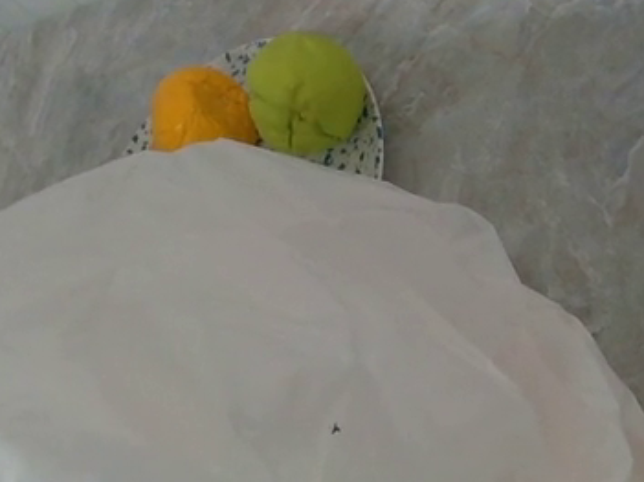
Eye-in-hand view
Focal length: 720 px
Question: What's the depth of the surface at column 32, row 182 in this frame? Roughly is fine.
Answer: approx. 65 cm

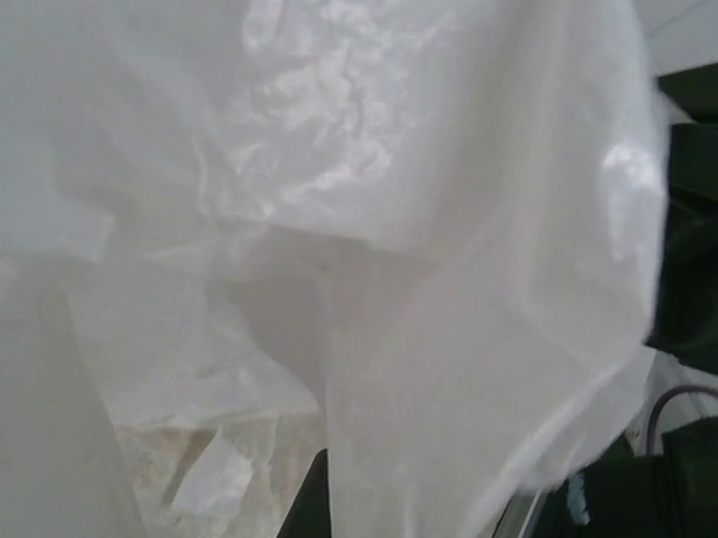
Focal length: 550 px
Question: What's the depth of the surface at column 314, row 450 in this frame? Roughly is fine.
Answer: approx. 28 cm

